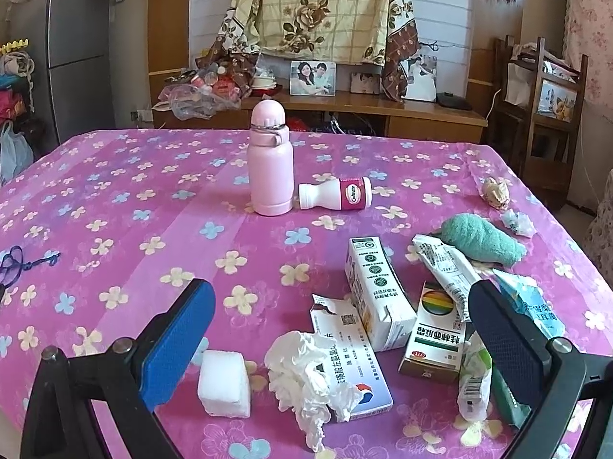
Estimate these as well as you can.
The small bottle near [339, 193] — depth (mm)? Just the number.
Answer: 445
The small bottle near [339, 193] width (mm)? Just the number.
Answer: 46
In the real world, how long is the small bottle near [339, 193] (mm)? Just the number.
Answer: 109
